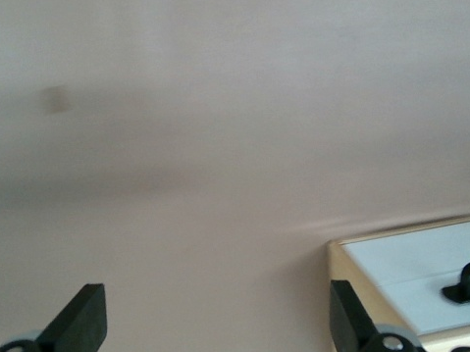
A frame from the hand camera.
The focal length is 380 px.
Question: How far apart are the fingertips and the handle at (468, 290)? Roughly is fine. Don't use digits.
Answer: Thirty-three centimetres.

